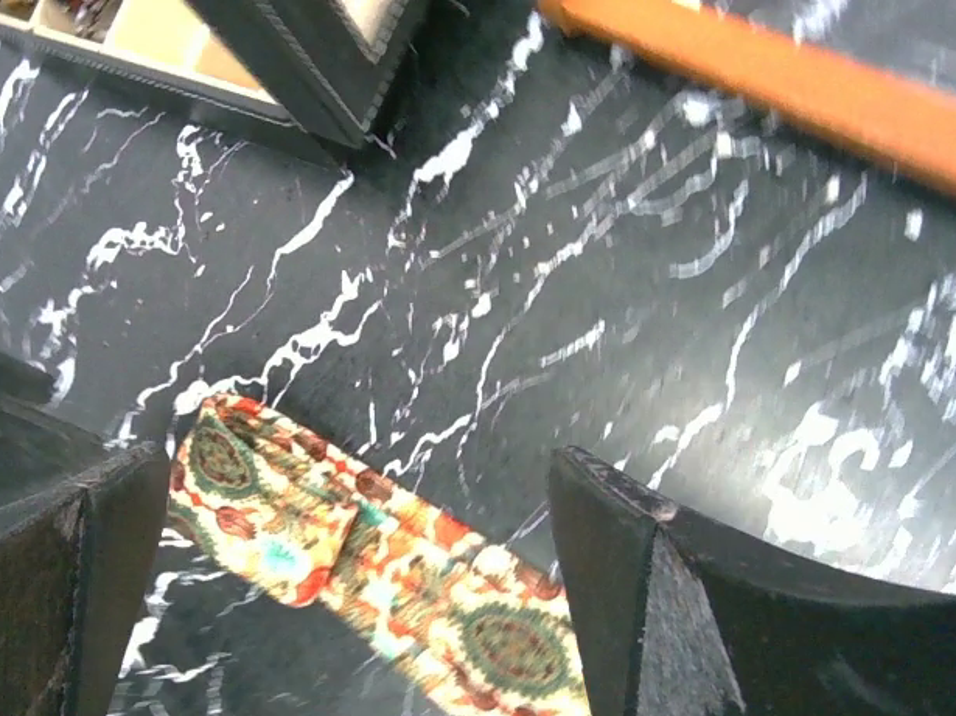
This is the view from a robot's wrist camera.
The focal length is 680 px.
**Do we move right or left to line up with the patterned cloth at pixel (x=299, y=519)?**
Left, no doubt.

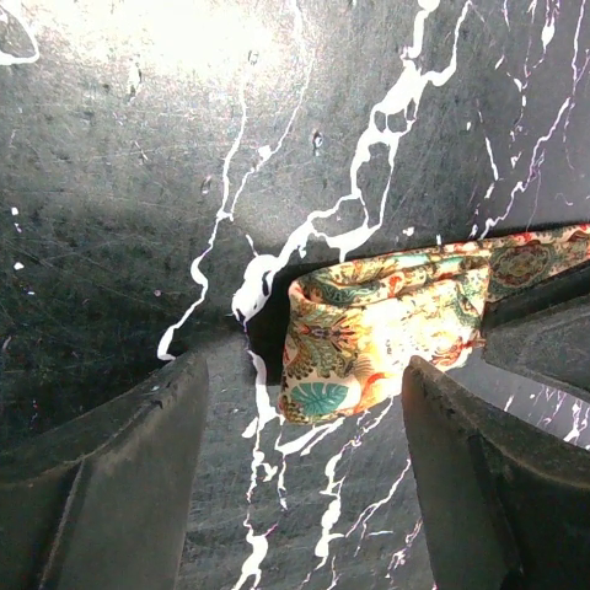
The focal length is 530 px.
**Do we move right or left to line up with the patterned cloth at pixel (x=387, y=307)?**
Right, no doubt.

